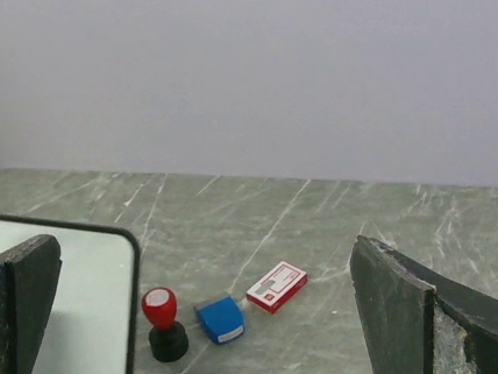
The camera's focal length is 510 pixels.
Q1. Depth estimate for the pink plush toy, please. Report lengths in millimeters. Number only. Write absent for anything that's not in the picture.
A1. absent

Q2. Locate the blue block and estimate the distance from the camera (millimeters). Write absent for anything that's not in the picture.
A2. (220, 318), 546 mm

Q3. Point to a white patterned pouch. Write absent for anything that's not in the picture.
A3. absent

